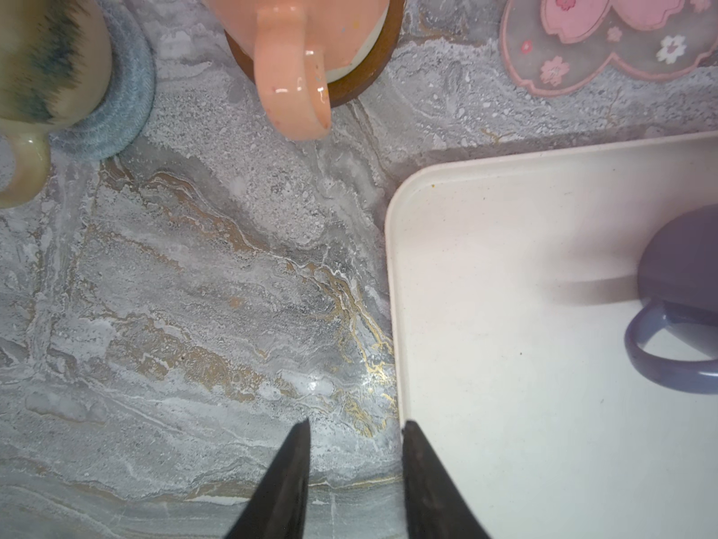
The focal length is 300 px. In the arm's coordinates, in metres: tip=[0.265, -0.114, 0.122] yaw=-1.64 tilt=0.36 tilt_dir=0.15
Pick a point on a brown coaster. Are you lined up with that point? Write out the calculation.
Brown coaster: at (352, 85)
Going straight down, the gripper lands at: (367, 323)
Offset right in the image ≈ -0.009 m
Offset up in the image ≈ 0.141 m
Image right, in the arm's axes = (cos(yaw), sin(yaw)) = (cos(-1.64), sin(-1.64)) = (-0.069, -0.998)
Image up, in the arm's axes = (-sin(yaw), cos(yaw)) = (0.998, -0.069)
Move = offset right × image right + offset up × image up = -0.009 × (-0.069, -0.998) + 0.141 × (0.998, -0.069) = (0.141, -0.001) m
Goal = tip + move = (0.265, -0.114) + (0.141, -0.001) = (0.406, -0.115) m
Length of the move = √(0.141² + (-0.001)²) = 0.141 m
Lined up (within 0.02 m)? 0.141 ≥ 0.02, so no
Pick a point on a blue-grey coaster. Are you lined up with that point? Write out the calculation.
Blue-grey coaster: at (106, 131)
Going straight down, the gripper lands at: (367, 323)
Offset right in the image ≈ -0.173 m
Offset up in the image ≈ 0.121 m
Image right, in the arm's axes = (cos(yaw), sin(yaw)) = (cos(-1.64), sin(-1.64)) = (-0.069, -0.998)
Image up, in the arm's axes = (-sin(yaw), cos(yaw)) = (0.998, -0.069)
Move = offset right × image right + offset up × image up = -0.173 × (-0.069, -0.998) + 0.121 × (0.998, -0.069) = (0.133, 0.164) m
Goal = tip + move = (0.265, -0.114) + (0.133, 0.164) = (0.398, 0.050) m
Length of the move = √(0.133² + 0.164²) = 0.211 m
Lined up (within 0.02 m)? 0.211 ≥ 0.02, so no
